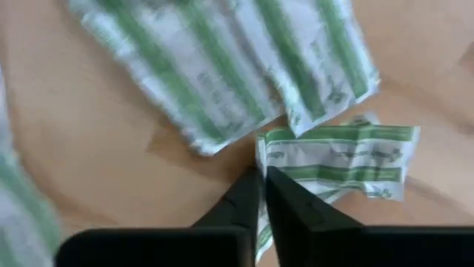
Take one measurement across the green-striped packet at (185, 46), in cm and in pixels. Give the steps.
Actual size ≈ 4.1 cm
Edge pixels: (141, 87), (221, 14)
Size in the image = sqrt((221 - 141)^2 + (87 - 14)^2) = 108 px
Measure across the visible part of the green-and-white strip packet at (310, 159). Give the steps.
Actual size ≈ 7.2 cm
Edge pixels: (257, 161), (411, 156)
Size in the image = sqrt((411 - 257)^2 + (161 - 156)^2) = 154 px
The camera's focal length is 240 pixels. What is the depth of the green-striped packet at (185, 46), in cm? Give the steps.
Depth = focal length * actual size / size in the image = 240 * 4.1 / 108 = 9.1 cm
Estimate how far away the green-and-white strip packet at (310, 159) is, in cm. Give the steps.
Depth = focal length * actual size / size in the image = 240 * 7.2 / 154 = 11.2 cm
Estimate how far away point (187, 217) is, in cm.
11.7
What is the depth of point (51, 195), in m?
0.105
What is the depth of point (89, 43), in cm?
8.7
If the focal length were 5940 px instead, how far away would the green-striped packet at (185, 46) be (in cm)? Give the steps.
Depth = focal length * actual size / size in the image = 5940 * 4.1 / 108 = 225.5 cm
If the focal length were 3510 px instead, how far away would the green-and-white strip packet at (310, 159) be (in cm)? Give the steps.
Depth = focal length * actual size / size in the image = 3510 * 7.2 / 154 = 164.1 cm
